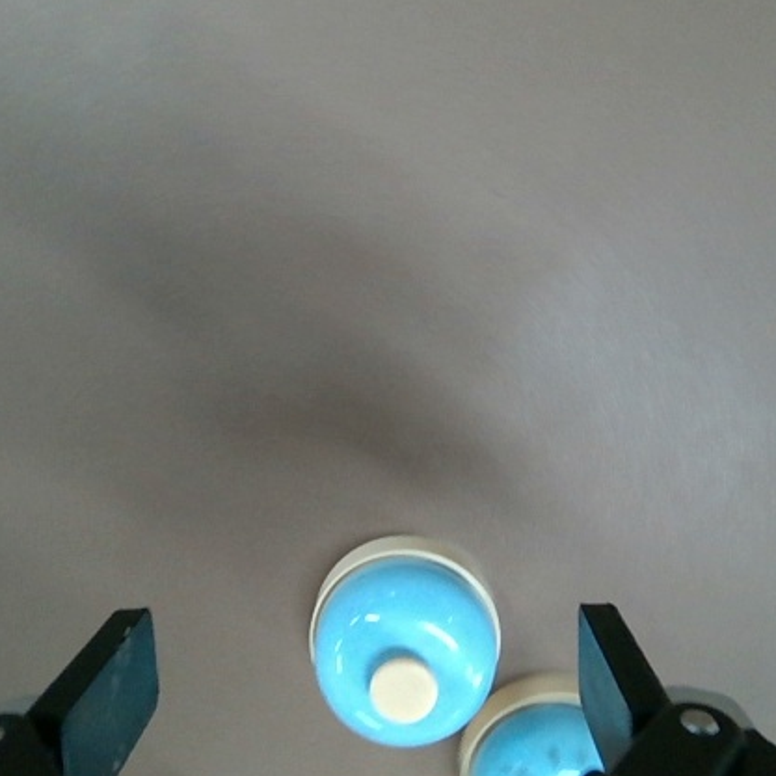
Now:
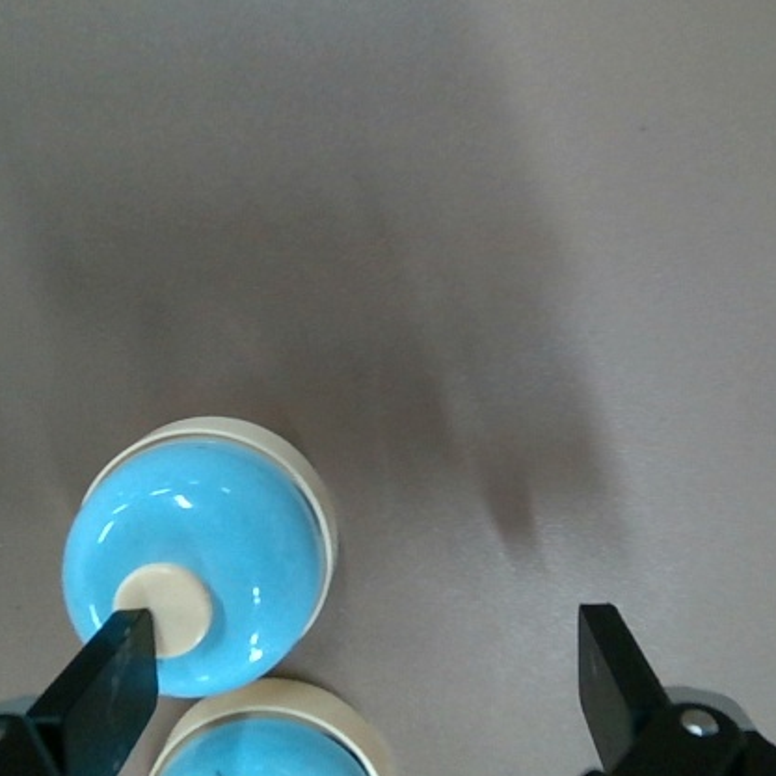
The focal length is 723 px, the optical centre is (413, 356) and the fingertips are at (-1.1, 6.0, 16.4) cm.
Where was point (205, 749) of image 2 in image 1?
[487, 754]
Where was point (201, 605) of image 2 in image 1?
[425, 671]
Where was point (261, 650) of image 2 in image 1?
[479, 675]
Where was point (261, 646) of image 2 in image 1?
[477, 673]
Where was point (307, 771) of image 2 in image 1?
[556, 733]
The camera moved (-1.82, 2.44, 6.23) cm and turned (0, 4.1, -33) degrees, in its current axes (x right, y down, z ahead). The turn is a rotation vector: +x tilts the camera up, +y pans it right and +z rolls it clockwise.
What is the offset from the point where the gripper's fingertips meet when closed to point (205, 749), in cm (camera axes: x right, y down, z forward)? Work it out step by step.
Same point in image 1: (487, 754)
Lens distortion: small
With the camera's turn undone = (487, 754) rotated by (0, -4.1, 33) degrees = (208, 718)
Shift in y = 718 - 749 = -31 px
Pixels from centre = 718 - 356 = 362 px
Depth = (focal length * move down - pixels from centre * move ahead) / shift = (723 * 2.44 - 362 * 6.23) / (-31) = (1764.12 - 2255.26) / (-31) = -491.14 / (-31) = 15.8 cm
Right of the camera = (x - centre x) * depth / focal length = (205 - 413) * 15.8 / 723 = -4.5 cm
Down from the camera = (y - centre y) * depth / focal length = (749 - 356) * 15.8 / 723 = 8.6 cm
Offset = (right, down, depth) - fingertips = (-4.5, 8.6, 15.8) - (-1.1, 6.0, 16.4) = (-3.4, 2.6, -0.6) cm
Between the fingers? no
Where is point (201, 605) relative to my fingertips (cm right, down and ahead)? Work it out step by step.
Same point in image 1: (425, 671)
Lens distortion: small
With the camera's turn undone = (425, 671) rotated by (0, -4.1, 33) degrees = (201, 615)
Shift in y = 615 - 605 = 10 px
Pixels from centre = 615 - 356 = 259 px
Depth = (focal length * move down - pixels from centre * move ahead) / shift = (723 * 2.44 - 259 * 6.23) / 10 = (1764.12 - 1613.57) / 10 = 150.55 / 10 = 15.1 cm
Right of the camera = (x - centre x) * depth / focal length = (201 - 413) * 15.1 / 723 = -4.4 cm
Down from the camera = (y - centre y) * depth / focal length = (605 - 356) * 15.1 / 723 = 5.2 cm
Offset = (right, down, depth) - fingertips = (-4.4, 5.2, 15.1) - (-1.1, 6.0, 16.4) = (-3.3, -0.8, -1.3) cm
Between the fingers? maybe
